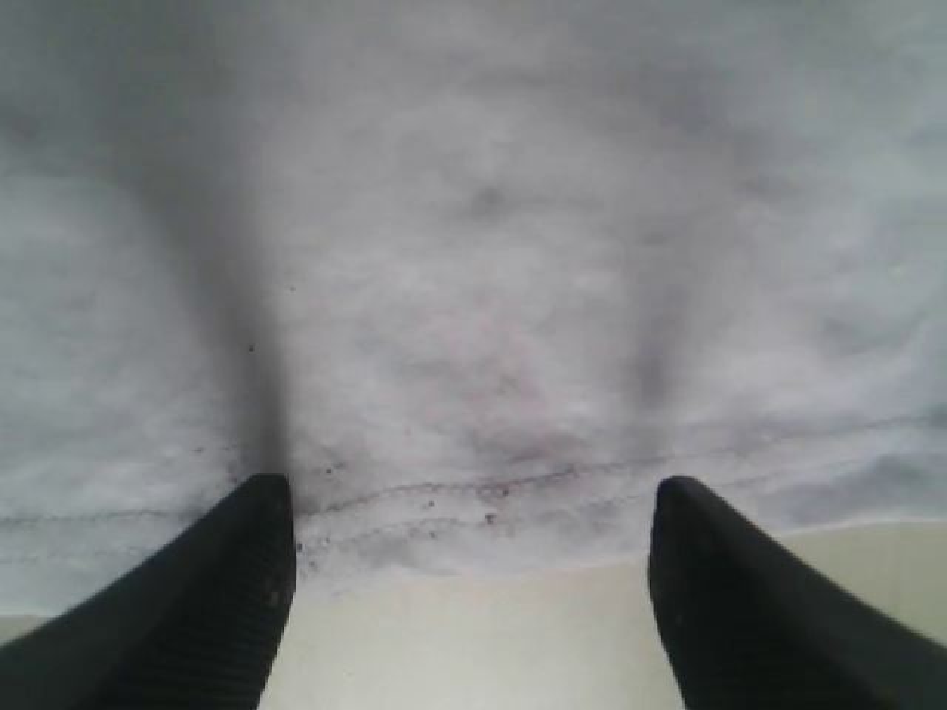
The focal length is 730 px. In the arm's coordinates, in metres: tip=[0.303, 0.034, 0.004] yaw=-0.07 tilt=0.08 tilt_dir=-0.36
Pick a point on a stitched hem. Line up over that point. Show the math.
Stitched hem: at (489, 488)
Going straight down, the gripper lands at: (459, 458)
Error right in the image ≈ 0.007 m
Error up in the image ≈ -0.008 m
Image right, in the arm's axes = (cos(yaw), sin(yaw)) = (cos(-0.07), sin(-0.07)) = (0.998, -0.070)
Image up, in the arm's axes = (-sin(yaw), cos(yaw)) = (0.070, 0.998)
Move = error right * image right + error up * image up = 0.007 * (0.998, -0.070) + (-0.008) * (0.070, 0.998) = (0.006, -0.008) m
Goal = tip + move = (0.303, 0.034) + (0.006, -0.008) = (0.309, 0.026) m
Distance to move = sqrt(0.006^2 + (-0.008)^2) = 0.010 m
Lined up before the move (within 0.02 m)? 0.010 < 0.02, so yes
